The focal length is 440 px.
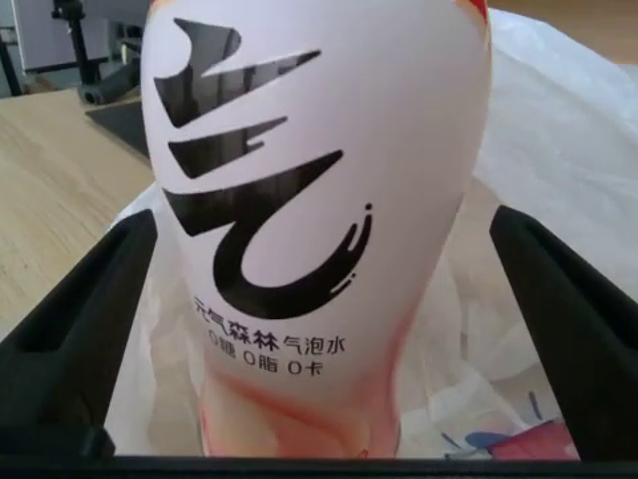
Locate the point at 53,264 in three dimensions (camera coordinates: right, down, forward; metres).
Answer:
(-0.167, 0.015, 0.264)

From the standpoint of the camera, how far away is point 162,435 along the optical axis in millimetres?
154

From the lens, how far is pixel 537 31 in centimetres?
16.8

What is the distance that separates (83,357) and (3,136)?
19.44 inches

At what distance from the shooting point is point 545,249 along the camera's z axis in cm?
10.3

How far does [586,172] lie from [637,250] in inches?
1.34

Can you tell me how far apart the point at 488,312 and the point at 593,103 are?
11.7 cm

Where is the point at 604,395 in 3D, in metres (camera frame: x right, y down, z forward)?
(0.049, 0.027, 0.078)

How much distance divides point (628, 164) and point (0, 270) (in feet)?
1.060

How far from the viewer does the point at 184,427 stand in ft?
0.536

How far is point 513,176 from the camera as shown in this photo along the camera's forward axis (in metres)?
0.177

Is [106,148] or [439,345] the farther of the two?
[106,148]

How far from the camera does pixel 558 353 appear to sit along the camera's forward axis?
0.091m

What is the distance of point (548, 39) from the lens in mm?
166

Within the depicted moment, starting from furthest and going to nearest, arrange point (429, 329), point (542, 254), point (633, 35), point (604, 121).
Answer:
1. point (633, 35)
2. point (429, 329)
3. point (604, 121)
4. point (542, 254)

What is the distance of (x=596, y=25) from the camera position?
366mm

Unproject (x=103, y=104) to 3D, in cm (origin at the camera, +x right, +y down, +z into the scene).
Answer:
(-28.4, -17.8, 55.4)

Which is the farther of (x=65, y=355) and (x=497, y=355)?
(x=497, y=355)

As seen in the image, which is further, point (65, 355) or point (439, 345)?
point (439, 345)

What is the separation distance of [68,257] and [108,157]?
0.175 m

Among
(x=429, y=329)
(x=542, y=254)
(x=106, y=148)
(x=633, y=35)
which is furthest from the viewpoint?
(x=106, y=148)

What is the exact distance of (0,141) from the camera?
0.430 meters

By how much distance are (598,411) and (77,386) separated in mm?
90
